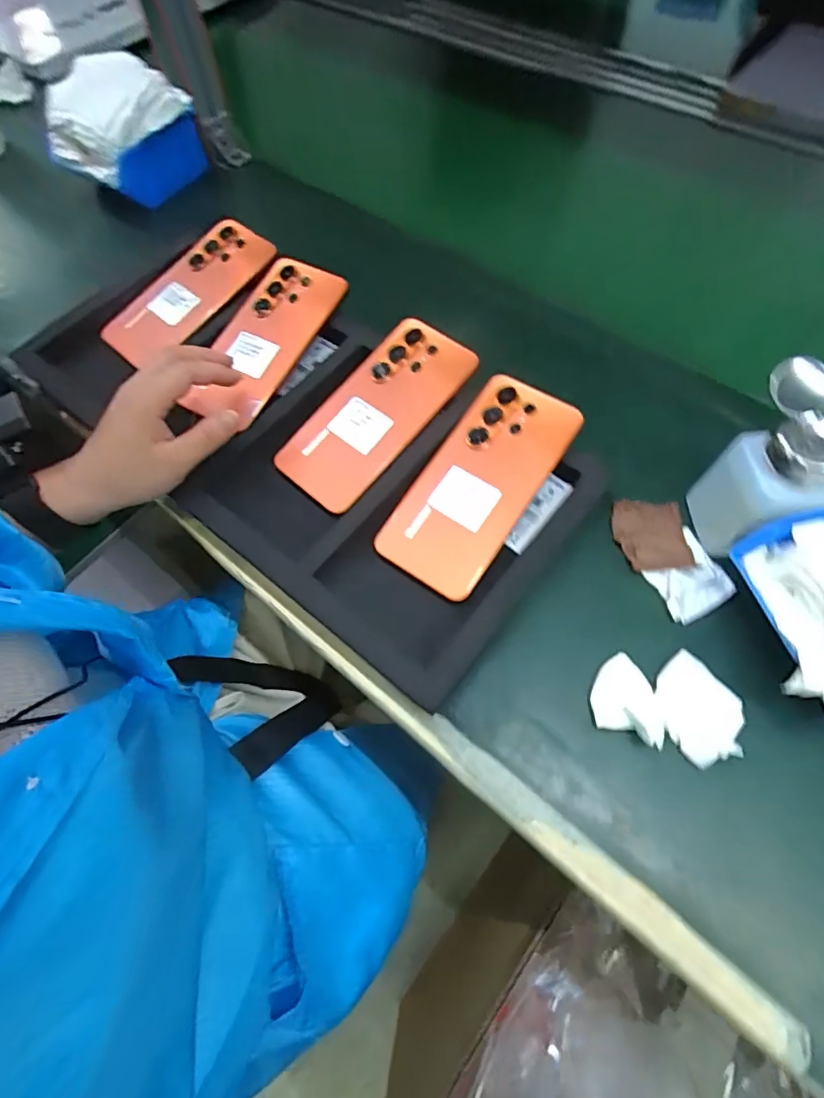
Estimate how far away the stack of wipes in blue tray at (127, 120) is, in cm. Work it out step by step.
Edges: (46, 130), (199, 131)
Real size parallel to the image plane ~ 17.8 cm
Apparent size = sqrt((199 - 46)**2 + (131 - 130)**2) = 153 px
Focal length ~ 520 px
Distance = focal length * real size / apparent size = 520 * 17.8 / 153 = 60.5 cm
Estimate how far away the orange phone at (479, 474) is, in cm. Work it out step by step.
Edges: (539, 389), (413, 577)
Real size parallel to the image plane ~ 16.5 cm
Apparent size = sqrt((539 - 413)**2 + (577 - 389)**2) = 226 px
Distance = focal length * real size / apparent size = 520 * 16.5 / 226 = 38.0 cm
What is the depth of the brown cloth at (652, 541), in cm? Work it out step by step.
Edges: (612, 536), (684, 536)
Real size parallel to the image plane ~ 5.3 cm
Apparent size = 684 - 612 = 72 px
Distance = focal length * real size / apparent size = 520 * 5.3 / 72 = 38.3 cm
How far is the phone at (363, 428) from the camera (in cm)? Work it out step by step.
Edges: (448, 337), (303, 493)
Real size parallel to the image plane ~ 16.9 cm
Apparent size = sqrt((448 - 303)**2 + (493 - 337)**2) = 213 px
Distance = focal length * real size / apparent size = 520 * 16.9 / 213 = 41.3 cm
